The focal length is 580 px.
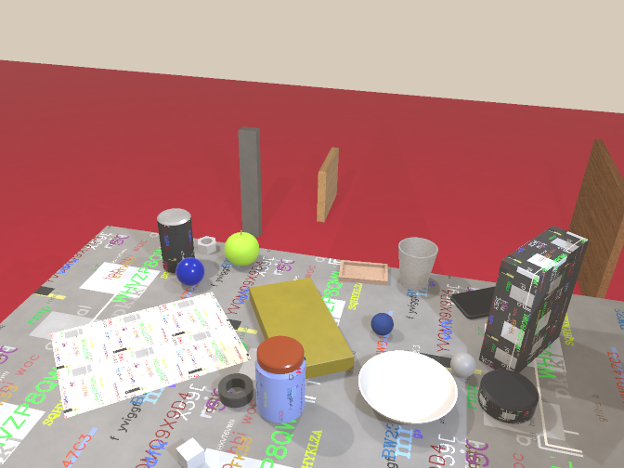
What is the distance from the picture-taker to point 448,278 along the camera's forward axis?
118.7 cm

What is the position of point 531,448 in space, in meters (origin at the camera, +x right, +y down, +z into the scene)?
(0.312, 0.304, 0.828)

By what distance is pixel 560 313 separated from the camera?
3.230 ft

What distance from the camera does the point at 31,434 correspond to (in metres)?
0.82

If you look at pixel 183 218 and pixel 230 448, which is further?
pixel 183 218

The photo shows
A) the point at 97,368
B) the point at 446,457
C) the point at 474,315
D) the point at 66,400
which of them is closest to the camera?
the point at 446,457

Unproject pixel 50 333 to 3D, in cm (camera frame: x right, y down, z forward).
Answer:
(-46.1, 17.6, 100.9)

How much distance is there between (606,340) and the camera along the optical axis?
103.3 cm

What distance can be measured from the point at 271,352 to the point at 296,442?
134 millimetres

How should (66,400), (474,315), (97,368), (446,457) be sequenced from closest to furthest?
(446,457) → (66,400) → (97,368) → (474,315)

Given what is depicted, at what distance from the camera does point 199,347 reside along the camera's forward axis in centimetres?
98.8

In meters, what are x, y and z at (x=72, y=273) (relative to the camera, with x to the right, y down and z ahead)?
(-0.488, 0.081, 1.169)

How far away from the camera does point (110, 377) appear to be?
0.92 meters

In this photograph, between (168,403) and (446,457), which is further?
(168,403)

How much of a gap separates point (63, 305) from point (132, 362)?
0.23 metres

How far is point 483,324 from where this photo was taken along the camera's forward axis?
1.06 meters

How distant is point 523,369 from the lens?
96.3cm

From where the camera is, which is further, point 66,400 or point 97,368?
point 97,368

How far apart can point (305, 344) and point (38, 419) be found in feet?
1.38

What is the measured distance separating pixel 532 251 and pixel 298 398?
423mm

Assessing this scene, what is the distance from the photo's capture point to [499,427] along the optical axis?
858mm

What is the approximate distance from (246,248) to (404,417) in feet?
1.56

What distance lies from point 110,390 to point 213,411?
0.563ft
